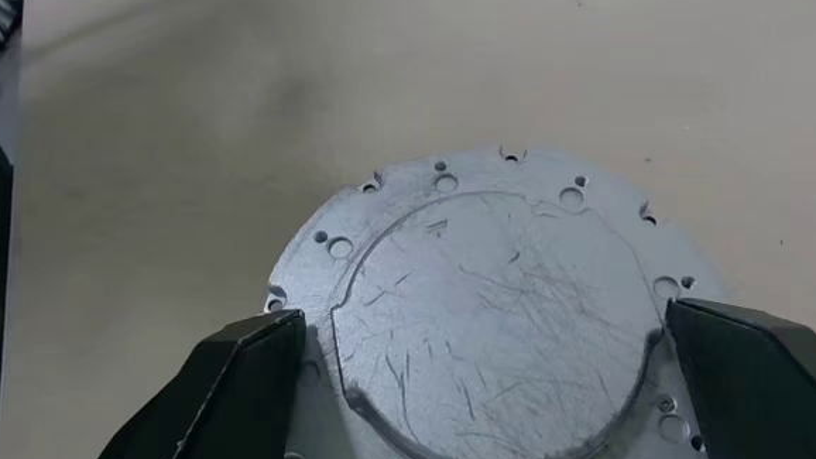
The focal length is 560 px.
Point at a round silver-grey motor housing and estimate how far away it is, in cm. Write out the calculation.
Position in the image: (493, 425)
Edge pixels: (302, 371), (679, 371)
Size in pixels = 679 - 302 = 377 px
True size ~ 6.5 cm
Distance from the camera = focal length * true size / size in pixels = 560 * 6.5 / 377 = 9.7 cm
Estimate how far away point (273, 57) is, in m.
0.20
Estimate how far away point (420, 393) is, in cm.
9.2
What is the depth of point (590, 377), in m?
0.09
